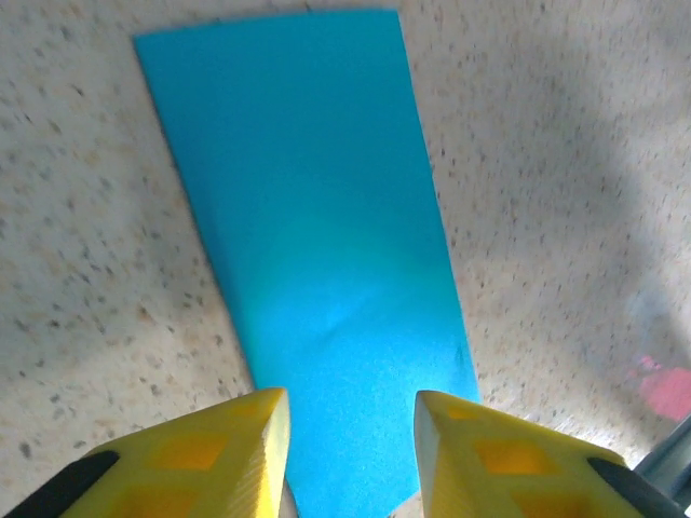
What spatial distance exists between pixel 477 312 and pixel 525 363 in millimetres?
47

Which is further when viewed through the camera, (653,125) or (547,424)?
(653,125)

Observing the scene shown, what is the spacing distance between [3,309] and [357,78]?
136mm

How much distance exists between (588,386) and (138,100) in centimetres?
27.0

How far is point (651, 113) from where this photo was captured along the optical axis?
0.263 meters

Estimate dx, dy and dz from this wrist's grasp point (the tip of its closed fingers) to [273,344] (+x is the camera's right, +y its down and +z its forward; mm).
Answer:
(-27, -3, 57)

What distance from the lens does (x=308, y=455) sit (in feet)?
0.523

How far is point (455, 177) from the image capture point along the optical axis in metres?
0.187

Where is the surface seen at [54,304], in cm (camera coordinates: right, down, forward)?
(-8.3, 1.3, 11.8)

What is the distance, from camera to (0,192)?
0.111 metres

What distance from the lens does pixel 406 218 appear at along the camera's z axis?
0.175 meters

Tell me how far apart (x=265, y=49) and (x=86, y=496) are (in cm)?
13.5

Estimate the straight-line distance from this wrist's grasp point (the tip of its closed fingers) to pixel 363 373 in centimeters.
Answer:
7.7

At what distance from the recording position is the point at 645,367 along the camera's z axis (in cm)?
27.7

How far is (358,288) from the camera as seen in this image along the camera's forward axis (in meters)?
0.166

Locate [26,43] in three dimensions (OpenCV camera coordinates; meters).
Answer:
(-0.086, -0.058, 0.112)

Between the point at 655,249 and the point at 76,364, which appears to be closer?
the point at 76,364

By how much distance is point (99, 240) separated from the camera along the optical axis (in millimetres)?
123

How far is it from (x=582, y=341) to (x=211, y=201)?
21.9 centimetres

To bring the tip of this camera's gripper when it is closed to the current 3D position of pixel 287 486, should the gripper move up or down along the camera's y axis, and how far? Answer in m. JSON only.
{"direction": "down", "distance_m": 0.051}

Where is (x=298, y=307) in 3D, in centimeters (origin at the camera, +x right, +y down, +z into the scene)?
(-1.7, 1.8, 15.4)

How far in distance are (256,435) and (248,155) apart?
0.322 feet

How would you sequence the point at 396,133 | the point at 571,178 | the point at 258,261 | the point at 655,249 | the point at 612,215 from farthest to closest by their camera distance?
the point at 655,249 → the point at 612,215 → the point at 571,178 → the point at 396,133 → the point at 258,261

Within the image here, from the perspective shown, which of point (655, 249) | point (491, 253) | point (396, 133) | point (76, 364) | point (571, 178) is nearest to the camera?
point (76, 364)

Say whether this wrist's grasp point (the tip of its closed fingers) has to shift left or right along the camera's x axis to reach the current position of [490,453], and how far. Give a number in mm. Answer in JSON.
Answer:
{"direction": "right", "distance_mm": 23}

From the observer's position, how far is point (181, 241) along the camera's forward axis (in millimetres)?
134

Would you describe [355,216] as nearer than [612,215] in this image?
Yes
